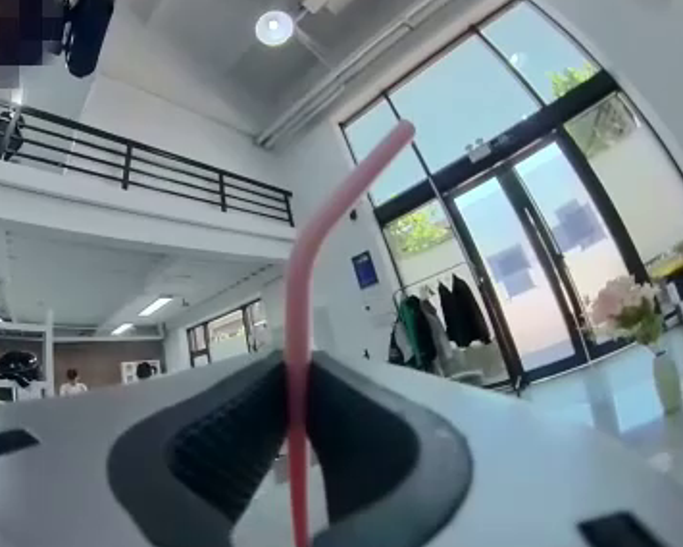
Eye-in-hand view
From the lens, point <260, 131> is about four hundred fifty-three centimetres away.
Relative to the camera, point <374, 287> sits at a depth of three hundred seventy-one centimetres.
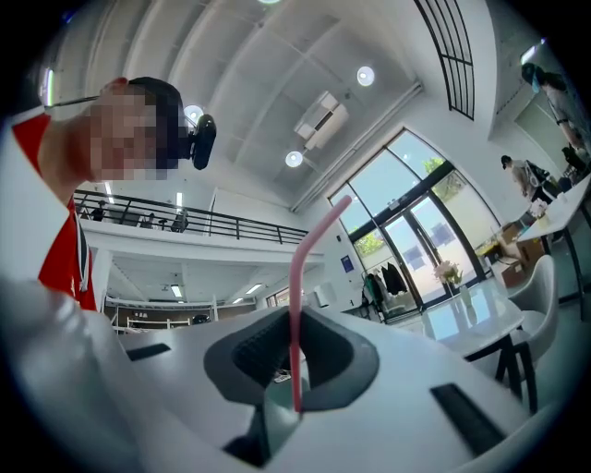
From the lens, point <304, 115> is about two hundred ninety-eight centimetres away.
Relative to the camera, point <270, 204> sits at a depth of four hundred ninety-seven centimetres.
